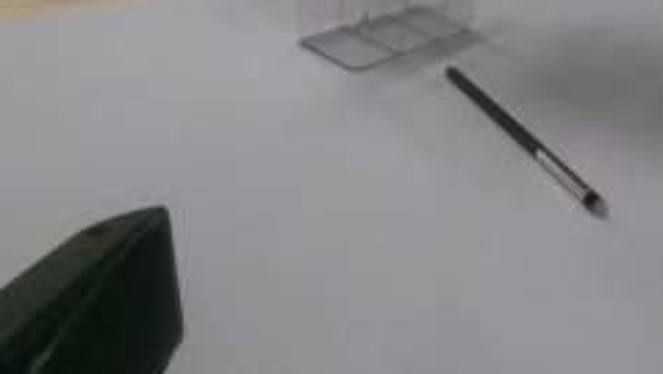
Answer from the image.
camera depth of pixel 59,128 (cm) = 31.8
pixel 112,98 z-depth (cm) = 34.3
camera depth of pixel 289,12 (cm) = 45.7
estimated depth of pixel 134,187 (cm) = 28.2
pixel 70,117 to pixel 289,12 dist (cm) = 19.1
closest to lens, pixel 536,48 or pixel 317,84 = pixel 317,84
